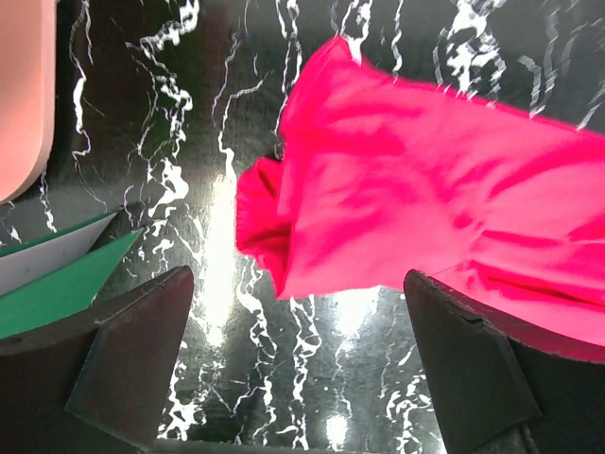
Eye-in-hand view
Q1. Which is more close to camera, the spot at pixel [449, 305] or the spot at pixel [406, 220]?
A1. spot at pixel [449, 305]

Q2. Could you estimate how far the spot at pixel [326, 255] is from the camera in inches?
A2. 13.0

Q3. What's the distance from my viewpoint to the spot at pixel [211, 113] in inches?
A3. 13.3

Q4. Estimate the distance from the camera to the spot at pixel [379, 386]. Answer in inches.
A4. 15.8

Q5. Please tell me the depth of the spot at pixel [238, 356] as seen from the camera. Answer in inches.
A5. 15.4

